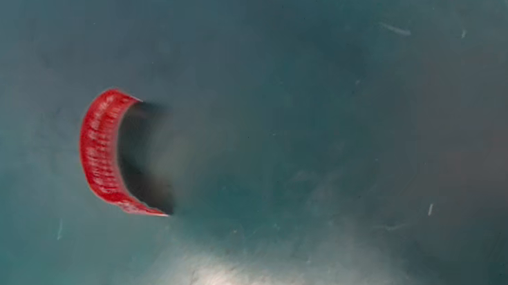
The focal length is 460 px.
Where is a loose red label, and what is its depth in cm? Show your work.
Position in the image: (112, 152)
Endpoints: (102, 94), (128, 211)
Span in pixels = sqrt((128 - 102)^2 + (211 - 94)^2) = 120 px
Actual span: about 5.1 cm
Distance = focal length * actual span / span in pixels = 460 * 5.1 / 120 = 19.6 cm
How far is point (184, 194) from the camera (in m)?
0.207
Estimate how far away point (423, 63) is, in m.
0.173
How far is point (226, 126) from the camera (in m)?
0.201
